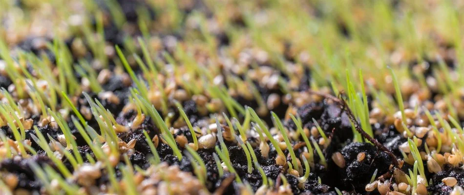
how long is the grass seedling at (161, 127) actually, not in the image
Approx. 0.018m
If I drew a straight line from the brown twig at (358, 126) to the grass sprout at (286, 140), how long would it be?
Approx. 0.020m
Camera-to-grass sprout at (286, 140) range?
Approx. 0.141m
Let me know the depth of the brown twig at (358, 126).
Approx. 0.149m
